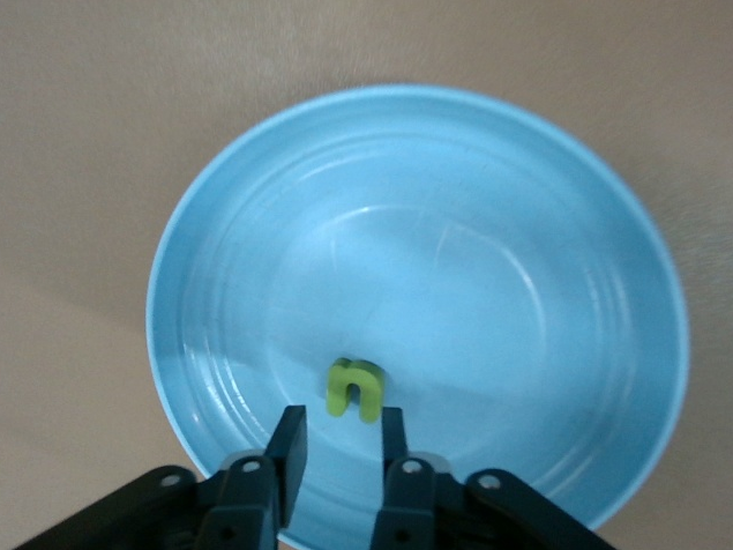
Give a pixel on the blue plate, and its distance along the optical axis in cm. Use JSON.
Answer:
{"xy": [551, 346], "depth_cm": 17.4}

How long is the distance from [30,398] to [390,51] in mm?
247

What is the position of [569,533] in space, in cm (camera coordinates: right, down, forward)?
(4.2, 5.3, 9.1)

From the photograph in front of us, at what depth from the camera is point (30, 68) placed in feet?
0.606

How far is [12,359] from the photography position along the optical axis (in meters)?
0.229

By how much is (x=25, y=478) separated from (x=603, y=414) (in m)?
0.302

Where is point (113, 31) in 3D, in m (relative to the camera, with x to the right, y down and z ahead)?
(-0.099, -0.095, 0.175)

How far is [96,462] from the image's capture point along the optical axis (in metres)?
0.240

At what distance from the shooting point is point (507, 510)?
3.87 inches

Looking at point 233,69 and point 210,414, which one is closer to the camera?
point 233,69

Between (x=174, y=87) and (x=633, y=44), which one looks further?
(x=174, y=87)

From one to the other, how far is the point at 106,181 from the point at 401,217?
0.129 metres

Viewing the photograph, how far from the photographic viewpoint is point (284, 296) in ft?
0.614

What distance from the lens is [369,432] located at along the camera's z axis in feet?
0.651

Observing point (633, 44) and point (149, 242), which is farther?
point (149, 242)

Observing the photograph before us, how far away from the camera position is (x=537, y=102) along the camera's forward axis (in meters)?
0.159

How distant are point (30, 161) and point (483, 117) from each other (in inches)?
7.56

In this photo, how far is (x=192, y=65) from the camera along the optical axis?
17.4 cm
